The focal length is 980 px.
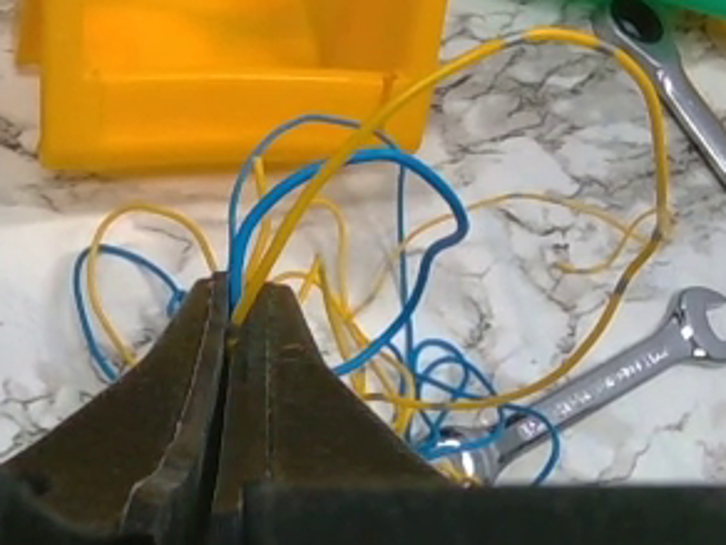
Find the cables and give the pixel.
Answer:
[384,294]

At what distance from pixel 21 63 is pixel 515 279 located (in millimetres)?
181

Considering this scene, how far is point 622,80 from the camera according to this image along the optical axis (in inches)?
16.25

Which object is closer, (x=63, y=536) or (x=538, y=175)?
(x=63, y=536)

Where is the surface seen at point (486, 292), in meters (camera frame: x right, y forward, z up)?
(0.041, 0.336, -0.006)

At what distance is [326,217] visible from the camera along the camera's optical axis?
323 mm

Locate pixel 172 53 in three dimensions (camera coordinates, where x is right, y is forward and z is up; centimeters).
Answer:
(-6.5, 32.4, 7.5)

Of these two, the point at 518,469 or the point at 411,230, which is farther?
the point at 411,230

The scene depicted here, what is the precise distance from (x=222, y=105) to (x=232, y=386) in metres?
0.191

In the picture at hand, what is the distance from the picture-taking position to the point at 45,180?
11.33 inches

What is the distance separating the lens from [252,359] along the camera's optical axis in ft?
0.352

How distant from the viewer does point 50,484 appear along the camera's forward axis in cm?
7.2

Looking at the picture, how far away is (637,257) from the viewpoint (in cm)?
36.9

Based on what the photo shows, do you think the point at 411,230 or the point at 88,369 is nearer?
the point at 88,369

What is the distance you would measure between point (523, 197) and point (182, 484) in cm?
30.0

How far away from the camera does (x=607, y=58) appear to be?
0.416 m

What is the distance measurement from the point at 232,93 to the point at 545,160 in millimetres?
145

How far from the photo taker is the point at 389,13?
1.000ft
